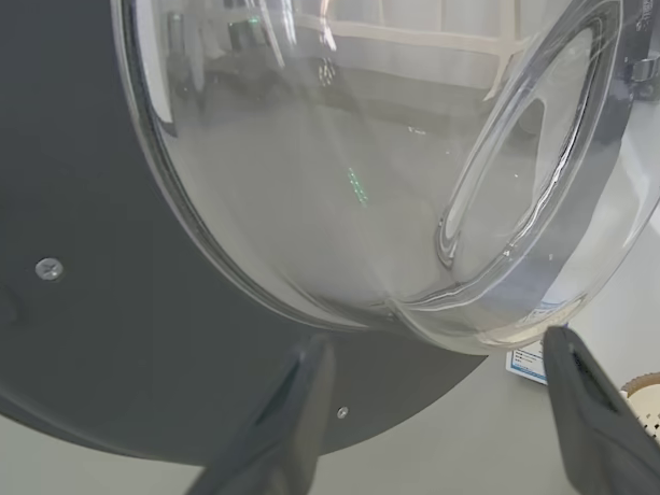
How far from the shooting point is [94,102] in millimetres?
166

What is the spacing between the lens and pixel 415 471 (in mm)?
584

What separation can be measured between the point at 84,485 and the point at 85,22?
59.8 centimetres

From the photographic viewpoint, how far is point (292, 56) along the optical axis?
0.173 m

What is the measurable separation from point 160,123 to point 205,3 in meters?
0.037

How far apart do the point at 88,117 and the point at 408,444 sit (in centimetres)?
54.5

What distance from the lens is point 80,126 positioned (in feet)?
0.552

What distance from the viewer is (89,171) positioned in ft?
0.569

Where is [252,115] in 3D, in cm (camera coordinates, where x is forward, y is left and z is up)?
(18.0, 2.4, 4.2)

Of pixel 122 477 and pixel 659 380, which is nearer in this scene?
pixel 659 380

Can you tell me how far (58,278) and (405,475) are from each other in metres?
0.497

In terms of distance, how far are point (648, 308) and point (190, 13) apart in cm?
49.4

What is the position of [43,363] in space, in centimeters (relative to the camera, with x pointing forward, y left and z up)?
(19.0, 8.9, -3.7)

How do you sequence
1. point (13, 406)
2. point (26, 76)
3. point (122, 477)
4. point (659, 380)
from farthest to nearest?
1. point (122, 477)
2. point (659, 380)
3. point (13, 406)
4. point (26, 76)

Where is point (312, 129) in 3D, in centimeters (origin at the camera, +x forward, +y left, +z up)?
(18.7, 0.5, 4.0)

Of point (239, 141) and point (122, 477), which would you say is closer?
point (239, 141)

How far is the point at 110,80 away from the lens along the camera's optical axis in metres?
0.165

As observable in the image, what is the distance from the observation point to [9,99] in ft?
0.524

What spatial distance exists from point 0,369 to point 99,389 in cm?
2.9

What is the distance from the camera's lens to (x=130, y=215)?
0.182 meters

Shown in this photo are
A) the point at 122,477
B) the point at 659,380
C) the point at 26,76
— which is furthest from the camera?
the point at 122,477

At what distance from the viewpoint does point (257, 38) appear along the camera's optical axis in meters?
0.168

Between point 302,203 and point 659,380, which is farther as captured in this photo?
point 659,380
